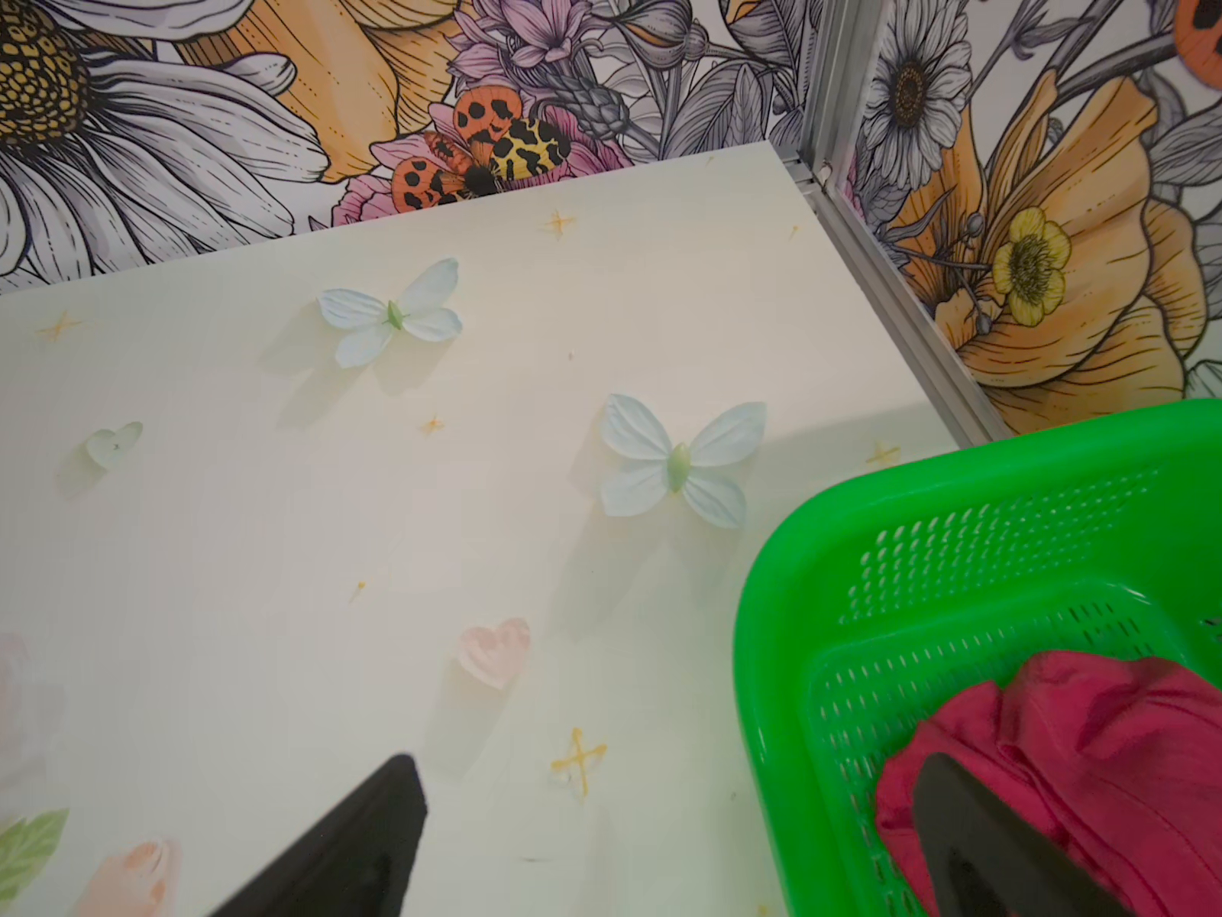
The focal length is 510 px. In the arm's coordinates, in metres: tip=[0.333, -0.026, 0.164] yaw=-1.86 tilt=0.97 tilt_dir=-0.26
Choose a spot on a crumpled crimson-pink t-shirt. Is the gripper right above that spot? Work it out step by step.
Crumpled crimson-pink t-shirt: pixel (1139, 753)
Going straight down, the gripper lands at: (684, 779)
Gap right in the picture ≈ 0.175 m
Gap up in the picture ≈ 0.009 m
Picture right, in the arm's axes = (cos(yaw), sin(yaw)) = (cos(-1.86), sin(-1.86)) = (-0.285, -0.958)
Picture up, in the arm's axes = (-sin(yaw), cos(yaw)) = (0.958, -0.285)
Move = gap right × picture right + gap up × picture up = 0.175 × (-0.285, -0.958) + 0.009 × (0.958, -0.285) = (-0.041, -0.170) m
New position = tip + move = (0.333, -0.026) + (-0.041, -0.170) = (0.292, -0.196) m
Distance to move = √((-0.041)² + (-0.170)²) = 0.175 m
Lined up (within 0.02 m)? 0.175 ≥ 0.02, so no
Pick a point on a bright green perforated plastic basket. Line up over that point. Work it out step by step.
Bright green perforated plastic basket: pixel (981, 491)
Going straight down, the gripper lands at: (684, 779)
Gap right in the picture ≈ 0.112 m
Gap up in the picture ≈ 0.089 m
Picture right, in the arm's axes = (cos(yaw), sin(yaw)) = (cos(-1.86), sin(-1.86)) = (-0.285, -0.958)
Picture up, in the arm's axes = (-sin(yaw), cos(yaw)) = (0.958, -0.285)
Move = gap right × picture right + gap up × picture up = 0.112 × (-0.285, -0.958) + 0.089 × (0.958, -0.285) = (0.053, -0.133) m
New position = tip + move = (0.333, -0.026) + (0.053, -0.133) = (0.386, -0.159) m
Distance to move = √(0.053² + (-0.133)²) = 0.143 m
Lined up before moving (within 0.02 m)? 0.143 ≥ 0.02, so no
